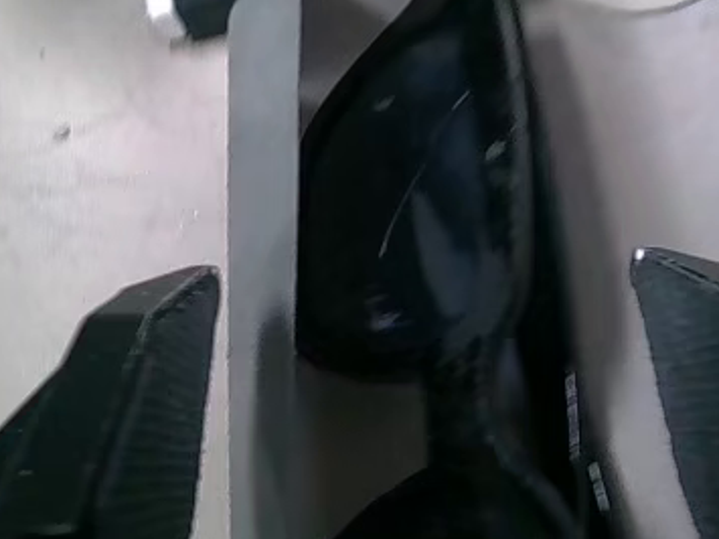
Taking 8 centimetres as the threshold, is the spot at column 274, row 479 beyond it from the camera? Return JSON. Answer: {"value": true}
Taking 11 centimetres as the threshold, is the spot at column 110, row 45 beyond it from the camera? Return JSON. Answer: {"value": true}
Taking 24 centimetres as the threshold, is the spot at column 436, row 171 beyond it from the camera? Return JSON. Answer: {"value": false}
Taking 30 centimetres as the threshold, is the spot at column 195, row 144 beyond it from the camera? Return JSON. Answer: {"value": false}
